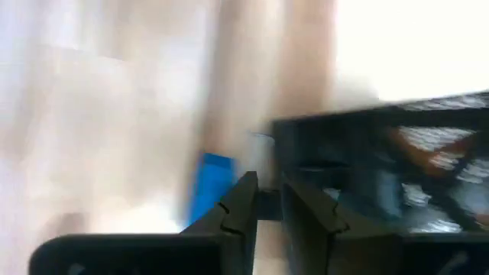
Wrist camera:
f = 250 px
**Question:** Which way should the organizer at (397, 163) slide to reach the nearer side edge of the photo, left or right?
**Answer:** right

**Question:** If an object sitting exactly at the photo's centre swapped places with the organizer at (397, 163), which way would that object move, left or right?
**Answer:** right

